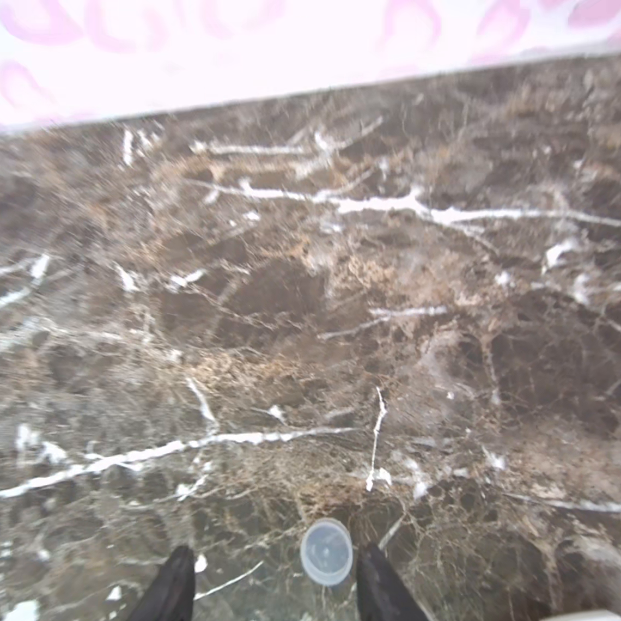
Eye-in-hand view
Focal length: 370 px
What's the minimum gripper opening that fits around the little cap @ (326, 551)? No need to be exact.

Just about 3 cm.

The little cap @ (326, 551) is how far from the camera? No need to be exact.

20 cm from the camera.

